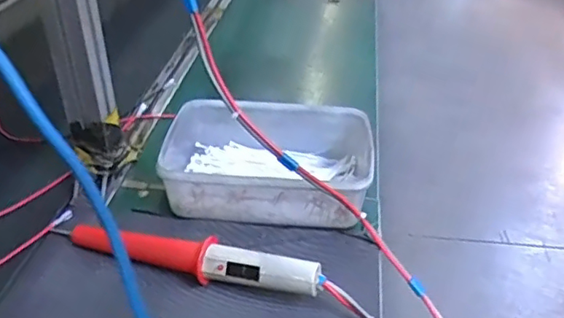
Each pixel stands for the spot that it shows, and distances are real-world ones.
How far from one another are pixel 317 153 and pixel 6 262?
1.191ft

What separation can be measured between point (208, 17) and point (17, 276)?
72.3 centimetres

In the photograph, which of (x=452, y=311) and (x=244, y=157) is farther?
(x=452, y=311)

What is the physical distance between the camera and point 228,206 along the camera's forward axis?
1.923 feet

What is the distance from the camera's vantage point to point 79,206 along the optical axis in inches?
24.09

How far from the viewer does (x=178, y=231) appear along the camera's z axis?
0.590 meters

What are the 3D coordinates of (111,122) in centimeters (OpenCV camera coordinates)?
(-19.3, -4.1, 63.7)

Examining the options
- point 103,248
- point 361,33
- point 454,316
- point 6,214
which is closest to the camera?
point 103,248

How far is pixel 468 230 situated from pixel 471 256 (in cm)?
10.6

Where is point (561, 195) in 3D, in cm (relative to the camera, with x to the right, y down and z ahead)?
(88.3, 11.6, 178.6)

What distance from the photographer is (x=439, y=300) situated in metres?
1.434

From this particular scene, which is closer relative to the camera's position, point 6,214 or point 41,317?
point 41,317

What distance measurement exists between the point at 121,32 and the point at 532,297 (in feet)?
3.892

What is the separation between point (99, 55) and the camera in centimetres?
58.4

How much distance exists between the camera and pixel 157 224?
597 millimetres

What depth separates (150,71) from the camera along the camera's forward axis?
41.95 inches

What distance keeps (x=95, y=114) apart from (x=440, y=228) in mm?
1293

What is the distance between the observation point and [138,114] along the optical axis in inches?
30.76

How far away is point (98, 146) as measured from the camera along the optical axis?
0.622 meters

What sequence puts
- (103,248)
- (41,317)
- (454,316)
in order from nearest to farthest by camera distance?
(41,317) < (103,248) < (454,316)

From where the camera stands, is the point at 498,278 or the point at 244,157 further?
the point at 498,278

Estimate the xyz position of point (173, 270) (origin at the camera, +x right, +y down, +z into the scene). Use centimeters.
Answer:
(-10.2, 10.4, 53.1)

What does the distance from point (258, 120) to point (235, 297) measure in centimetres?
24.8
